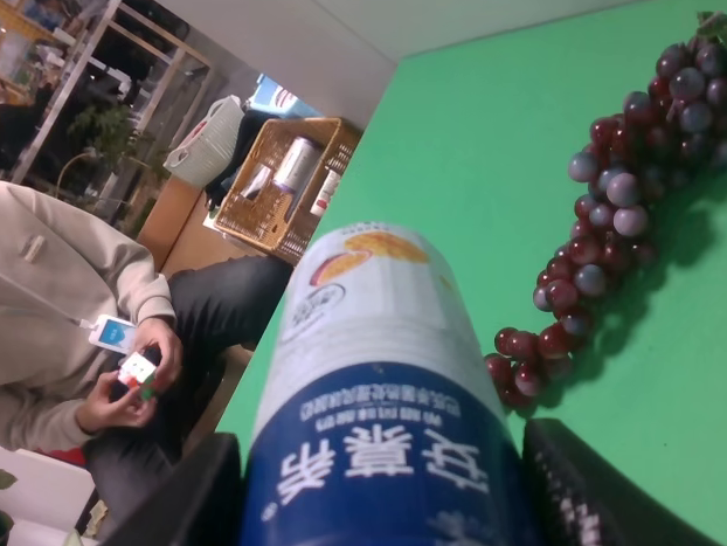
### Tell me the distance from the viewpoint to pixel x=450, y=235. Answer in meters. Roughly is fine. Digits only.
0.58

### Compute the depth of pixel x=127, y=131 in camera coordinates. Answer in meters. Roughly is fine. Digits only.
3.44

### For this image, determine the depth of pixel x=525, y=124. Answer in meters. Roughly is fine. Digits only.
0.57

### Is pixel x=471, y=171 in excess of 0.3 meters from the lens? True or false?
true

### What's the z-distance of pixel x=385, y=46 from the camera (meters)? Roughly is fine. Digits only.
0.79

